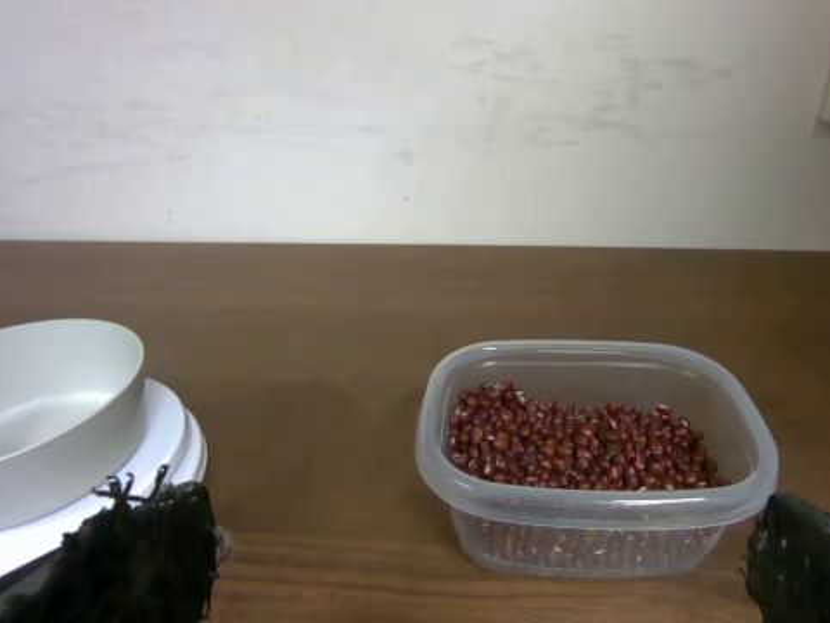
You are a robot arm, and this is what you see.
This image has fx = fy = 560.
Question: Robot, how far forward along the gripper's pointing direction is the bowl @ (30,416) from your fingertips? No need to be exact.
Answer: 18 cm forward.

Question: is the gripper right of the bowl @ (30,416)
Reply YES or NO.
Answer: YES

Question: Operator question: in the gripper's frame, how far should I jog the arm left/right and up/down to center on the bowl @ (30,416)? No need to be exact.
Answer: 25 cm left, 11 cm down.

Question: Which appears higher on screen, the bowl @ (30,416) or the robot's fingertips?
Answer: The bowl @ (30,416).

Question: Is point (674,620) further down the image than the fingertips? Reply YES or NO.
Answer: YES.

